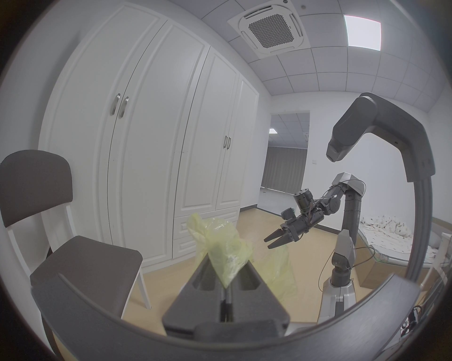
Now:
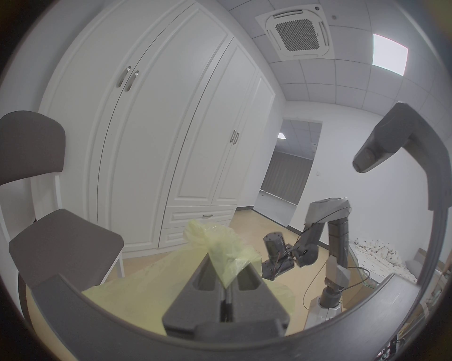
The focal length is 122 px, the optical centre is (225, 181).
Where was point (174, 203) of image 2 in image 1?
[181, 214]
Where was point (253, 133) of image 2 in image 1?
[244, 135]
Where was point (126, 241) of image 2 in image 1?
[144, 256]
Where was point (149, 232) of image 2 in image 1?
[162, 245]
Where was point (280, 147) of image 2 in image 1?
[273, 141]
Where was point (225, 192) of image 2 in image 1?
[227, 195]
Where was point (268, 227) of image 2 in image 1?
[274, 222]
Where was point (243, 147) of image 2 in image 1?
[236, 150]
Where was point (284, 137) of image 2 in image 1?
[275, 132]
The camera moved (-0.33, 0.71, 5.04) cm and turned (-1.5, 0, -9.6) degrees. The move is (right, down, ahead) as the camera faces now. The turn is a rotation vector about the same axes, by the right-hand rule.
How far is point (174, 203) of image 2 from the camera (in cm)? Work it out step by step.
In image 1: (181, 214)
Lens distortion: small
With the camera's turn undone = (181, 214) rotated by (1.5, 0, 9.6) degrees = (177, 203)
Shift in x = 177 − 174 = 3 px, too small to triangulate
Estimated depth ≈ 76.9 cm
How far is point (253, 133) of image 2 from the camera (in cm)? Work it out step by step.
In image 1: (244, 135)
Lens distortion: small
With the camera's turn undone = (244, 135) rotated by (1.5, 0, 9.6) degrees = (252, 135)
Shift in y = 135 − 133 = 2 px, too small to triangulate
Estimated depth ≈ 111.9 cm
